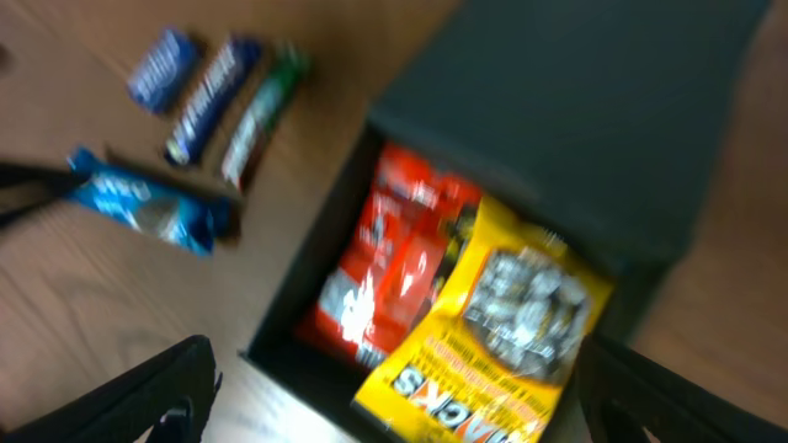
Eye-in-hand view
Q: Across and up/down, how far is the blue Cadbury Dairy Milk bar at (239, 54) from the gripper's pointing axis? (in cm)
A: 13.9 cm left and 5.7 cm up.
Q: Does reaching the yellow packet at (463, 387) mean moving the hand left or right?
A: Right.
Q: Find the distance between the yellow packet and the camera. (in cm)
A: 24.3 cm.
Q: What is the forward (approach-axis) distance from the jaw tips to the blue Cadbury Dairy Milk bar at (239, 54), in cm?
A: 31.7 cm.
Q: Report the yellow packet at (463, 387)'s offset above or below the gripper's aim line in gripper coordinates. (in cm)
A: 12.3 cm down.
